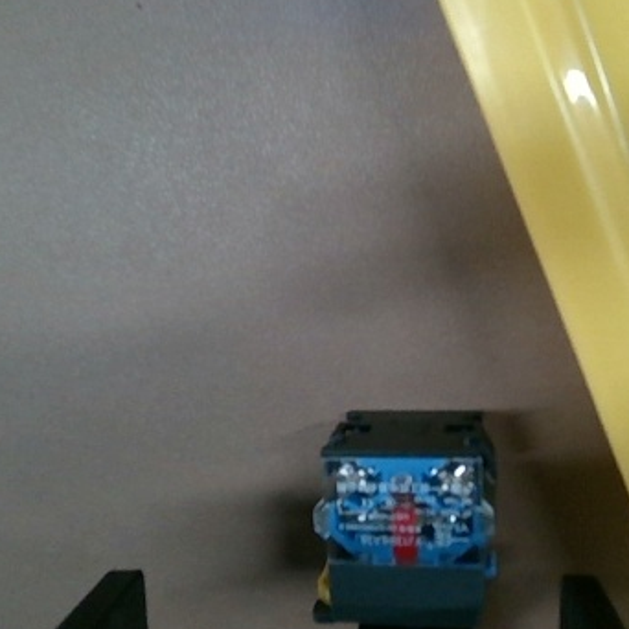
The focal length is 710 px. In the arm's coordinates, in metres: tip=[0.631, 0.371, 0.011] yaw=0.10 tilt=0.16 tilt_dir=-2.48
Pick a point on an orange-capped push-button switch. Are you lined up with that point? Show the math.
Orange-capped push-button switch: pixel (403, 626)
Where the gripper would land: (360, 591)
Gap right in the image ≈ 0.011 m
Gap up in the image ≈ -0.002 m
Image right, in the arm's axes = (cos(yaw), sin(yaw)) = (cos(0.10), sin(0.10)) = (0.995, 0.100)
Image up, in the arm's axes = (-sin(yaw), cos(yaw)) = (-0.100, 0.995)
Move = gap right · image right + gap up · image up = 0.011 · (0.995, 0.100) + (-0.002) · (-0.100, 0.995) = (0.011, -0.001) m
New position = tip + move = (0.631, 0.371) + (0.011, -0.001) = (0.642, 0.370) m
Distance to move = √(0.011² + (-0.001)²) = 0.011 m
Lined up (within 0.02 m)? 0.011 < 0.02, so yes
